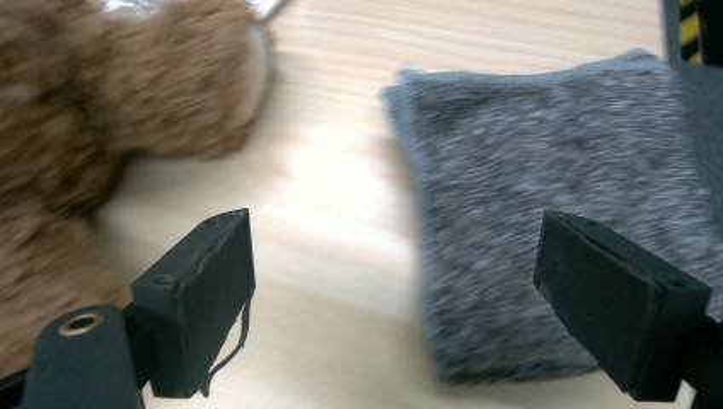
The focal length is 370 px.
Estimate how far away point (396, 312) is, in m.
0.165
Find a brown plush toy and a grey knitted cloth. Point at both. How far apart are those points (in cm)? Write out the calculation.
Brown plush toy: at (121, 87), depth ≈ 16.5 cm
Grey knitted cloth: at (565, 140), depth ≈ 17.1 cm
Gap across the image ≈ 20.3 cm
Depth gap = 17.1 − 16.5 = 0.6 cm
Total distance = √(gap across the image² + depth gap²) = √(20.3² + 0.6²) = 20.3 cm
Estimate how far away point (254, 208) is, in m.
0.192
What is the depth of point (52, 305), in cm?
12.3
